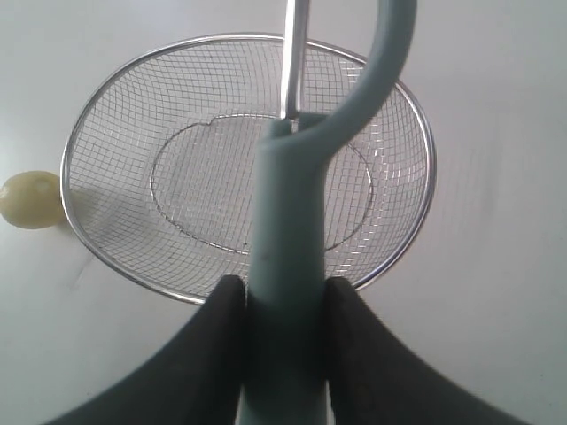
**Hey, which is nearer the camera, the peeler at (287, 257) or the basket at (406, 243)?**
peeler

**Would the point at (536, 258) be more than 70 cm from the camera in this shot?**
No.

**Looking at this photo, what's the depth of the lemon at (32, 200)? Measure in centimetres. Number only.**
40.1

**Can you tell how far the point at (493, 223) is from the camera? Measure in centimetres. Number only.**
32.0

**the camera and the point at (138, 261) less than 60 cm apart?**
Yes.

